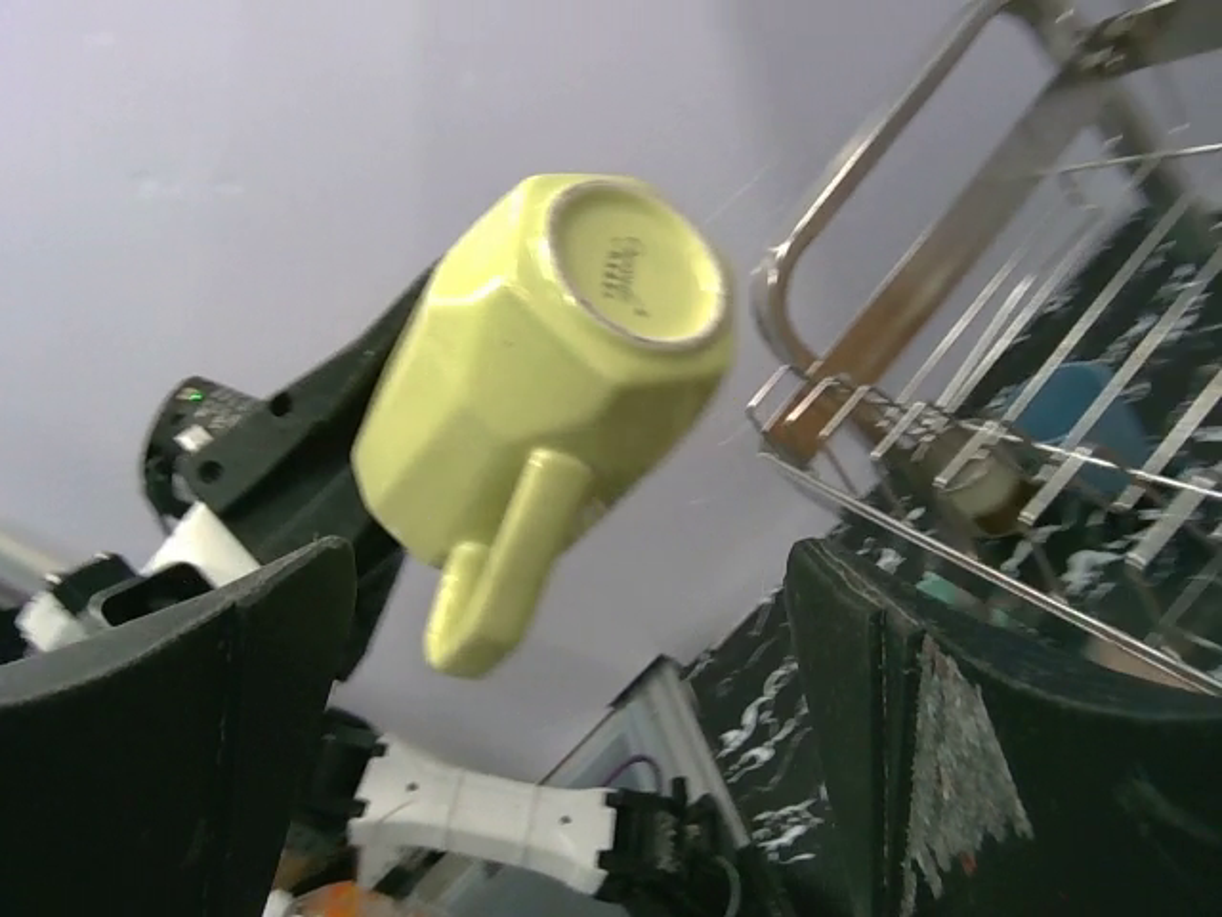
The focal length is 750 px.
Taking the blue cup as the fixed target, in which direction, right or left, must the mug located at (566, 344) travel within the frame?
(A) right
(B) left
(A) right
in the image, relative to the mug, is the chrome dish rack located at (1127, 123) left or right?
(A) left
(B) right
(B) right
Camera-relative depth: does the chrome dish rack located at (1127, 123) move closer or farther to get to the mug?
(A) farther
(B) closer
(B) closer
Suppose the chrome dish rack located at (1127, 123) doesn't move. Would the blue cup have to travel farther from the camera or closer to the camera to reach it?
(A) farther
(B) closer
(B) closer
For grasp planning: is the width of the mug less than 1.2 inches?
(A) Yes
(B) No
(B) No
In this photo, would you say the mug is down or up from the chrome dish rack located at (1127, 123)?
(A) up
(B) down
(B) down
